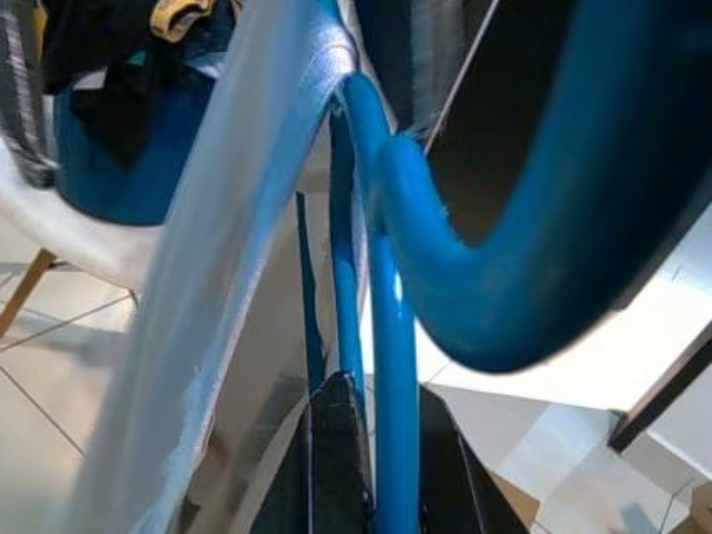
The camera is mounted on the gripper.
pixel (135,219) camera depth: 0.892 m
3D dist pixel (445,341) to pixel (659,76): 0.029 m
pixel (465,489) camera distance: 0.075 m
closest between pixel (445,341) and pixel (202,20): pixel (445,341)
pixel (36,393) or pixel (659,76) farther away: pixel (36,393)
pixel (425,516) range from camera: 0.071 m
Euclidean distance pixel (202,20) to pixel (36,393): 0.670 m
